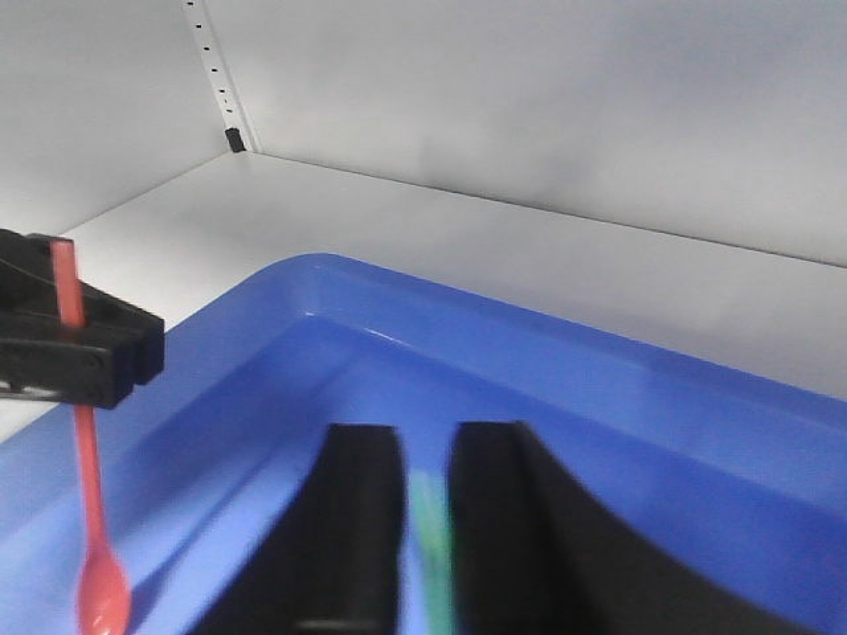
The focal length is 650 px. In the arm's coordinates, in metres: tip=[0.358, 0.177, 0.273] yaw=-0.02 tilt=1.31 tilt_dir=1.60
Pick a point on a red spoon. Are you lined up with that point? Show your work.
Red spoon: at (103, 598)
Going straight down, the gripper lands at: (436, 509)
Error right in the image ≈ -0.132 m
Error up in the image ≈ 0.044 m (measured parallel to the ground, though from here the point appears below the landing spot)
Image right, in the arm's axes = (cos(yaw), sin(yaw)) = (cos(-0.02), sin(-0.02)) = (1.000, -0.020)
Image up, in the arm's axes = (-sin(yaw), cos(yaw)) = (0.020, 1.000)
Move = error right × image right + error up × image up = -0.132 × (1.000, -0.020) + 0.044 × (0.020, 1.000) = (-0.131, 0.047) m
New position = tip + move = (0.358, 0.177) + (-0.131, 0.047) = (0.227, 0.224) m
Distance to move = √((-0.131)² + 0.047²) = 0.139 m
Lined up (within 0.02 m)? 0.139 ≥ 0.02, so no
